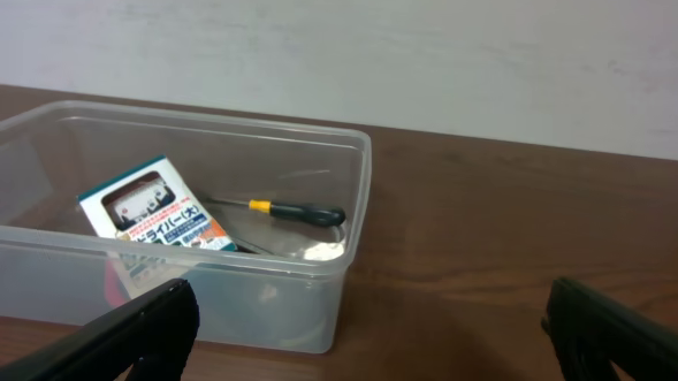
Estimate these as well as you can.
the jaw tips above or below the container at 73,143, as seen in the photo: below
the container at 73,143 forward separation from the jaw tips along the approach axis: 26.6 cm
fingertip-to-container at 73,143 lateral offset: left by 28.7 cm
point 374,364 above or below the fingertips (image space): below
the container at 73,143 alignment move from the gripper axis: left by 28.7 cm and down by 5.3 cm
